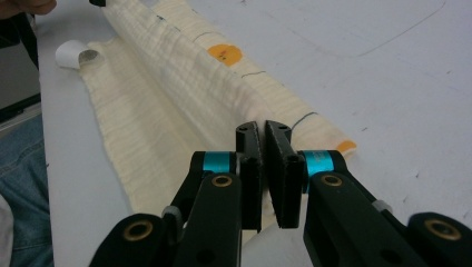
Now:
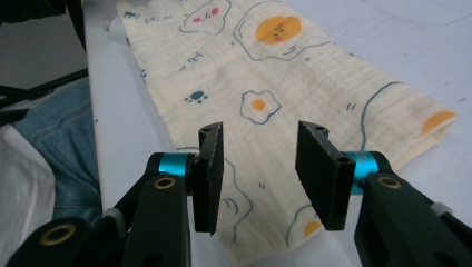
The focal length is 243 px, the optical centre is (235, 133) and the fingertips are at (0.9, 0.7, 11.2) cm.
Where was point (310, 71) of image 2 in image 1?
[249, 95]
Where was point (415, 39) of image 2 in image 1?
[335, 69]
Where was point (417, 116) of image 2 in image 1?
[330, 142]
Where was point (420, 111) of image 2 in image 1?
[333, 138]
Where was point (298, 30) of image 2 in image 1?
[239, 58]
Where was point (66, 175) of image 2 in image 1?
[28, 209]
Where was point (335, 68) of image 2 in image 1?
[269, 94]
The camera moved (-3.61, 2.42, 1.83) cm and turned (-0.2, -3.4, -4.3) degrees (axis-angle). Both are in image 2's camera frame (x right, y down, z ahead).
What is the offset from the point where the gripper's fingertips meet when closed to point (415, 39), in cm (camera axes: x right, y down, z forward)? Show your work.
Match in image 1: (335, 69)
Lens distortion: small
Without the rotation = (335, 69) rotated by (0.2, 3.4, 4.3) degrees = (357, 75)
Shift in x = 357 - 415 = -58 px
Pixels from centre = 357 - 235 = 122 px
Depth = (focal length · move right - pixels from centre · move ahead) / shift = (243 · (-3.61) - 122 · 1.83) / (-58) = (-877.23 - 223.26) / (-58) = -1100.49 / (-58) = 19.0 cm
Right of the camera ≈ 14.3 cm
Down from the camera ≈ -7.4 cm
From the fingertips = (right, down, depth) - fingertips = (14.3, -7.4, 19.0) - (0.9, 0.7, 11.2) = (13.4, -8.1, 7.8) cm
Between the fingers? no
